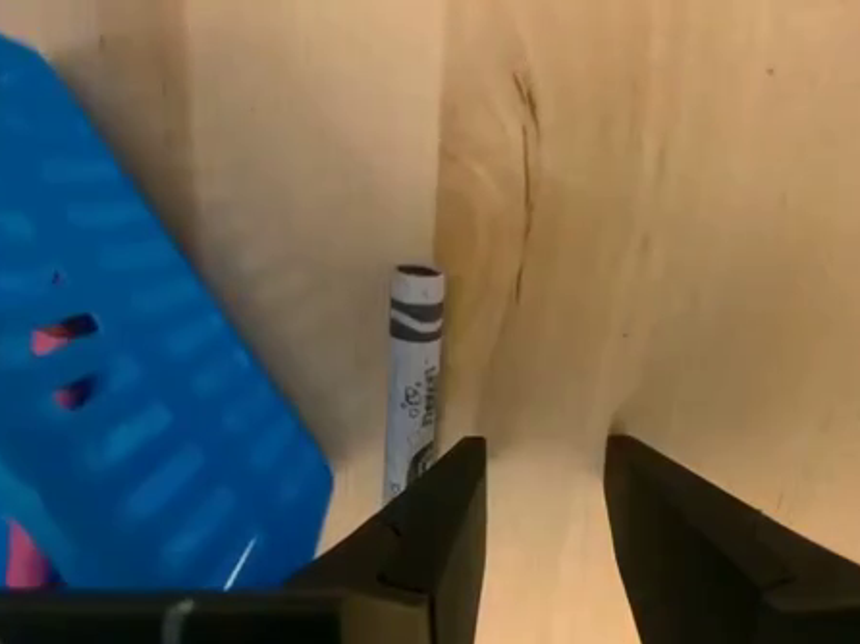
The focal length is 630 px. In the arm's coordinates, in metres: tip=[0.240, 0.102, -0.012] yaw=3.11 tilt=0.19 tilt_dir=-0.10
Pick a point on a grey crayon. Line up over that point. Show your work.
Grey crayon: pixel (413, 382)
Where the gripper would land: (557, 457)
Error right in the image ≈ -0.023 m
Error up in the image ≈ 0.015 m
Image right, in the arm's axes = (cos(yaw), sin(yaw)) = (cos(3.11), sin(3.11)) = (-1.000, 0.032)
Image up, in the arm's axes = (-sin(yaw), cos(yaw)) = (-0.032, -1.000)
Move = error right · image right + error up · image up = -0.023 · (-1.000, 0.032) + 0.015 · (-0.032, -1.000) = (0.023, -0.016) m
Target = tip + move = (0.240, 0.102) + (0.023, -0.016) = (0.263, 0.086) m
Distance to move = √(0.023² + (-0.016)²) = 0.028 m
Lined up already (within 0.02 m)? 0.028 ≥ 0.02, so no
